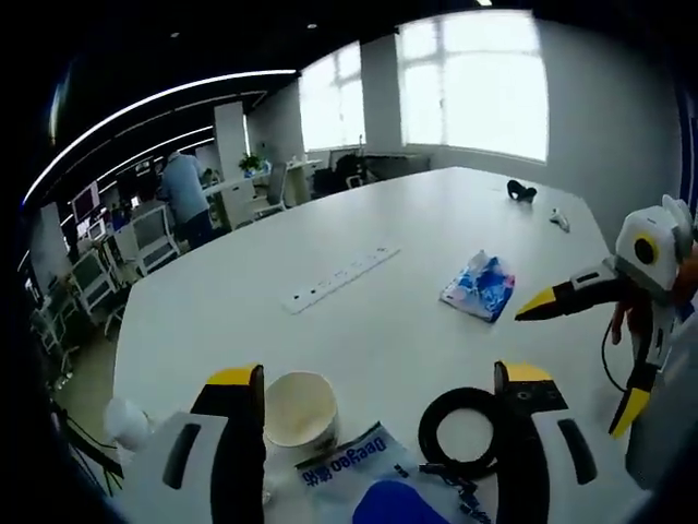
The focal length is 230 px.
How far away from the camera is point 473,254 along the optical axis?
0.499m

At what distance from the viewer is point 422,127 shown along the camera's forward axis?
235.4cm

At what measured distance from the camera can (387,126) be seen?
2.589 m

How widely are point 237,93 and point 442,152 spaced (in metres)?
4.566

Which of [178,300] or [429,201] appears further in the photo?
[429,201]

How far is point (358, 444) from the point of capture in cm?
17.3

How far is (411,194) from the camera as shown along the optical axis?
964 millimetres

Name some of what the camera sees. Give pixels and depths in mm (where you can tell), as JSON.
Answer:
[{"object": "long white power strip", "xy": [338, 278], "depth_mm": 454}, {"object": "blue-and-white pouch", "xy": [478, 286], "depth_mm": 340}, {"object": "white paper cup", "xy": [299, 411], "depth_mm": 177}, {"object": "white table", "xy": [404, 240], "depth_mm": 577}, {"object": "black cable coil", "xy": [460, 431]}]

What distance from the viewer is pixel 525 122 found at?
1497 mm

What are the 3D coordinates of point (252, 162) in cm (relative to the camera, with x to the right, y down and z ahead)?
(-175.4, -157.9, 283.0)

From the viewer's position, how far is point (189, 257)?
0.625 metres

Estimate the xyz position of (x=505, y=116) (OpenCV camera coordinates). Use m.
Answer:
(1.320, -1.497, 1.612)

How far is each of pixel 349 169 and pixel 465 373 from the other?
2.579 metres

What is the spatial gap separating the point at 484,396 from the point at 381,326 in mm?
181

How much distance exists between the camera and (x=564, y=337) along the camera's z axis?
26.2cm

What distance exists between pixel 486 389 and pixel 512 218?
0.666 metres

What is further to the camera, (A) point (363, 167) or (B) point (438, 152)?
(A) point (363, 167)

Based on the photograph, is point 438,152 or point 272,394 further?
point 438,152
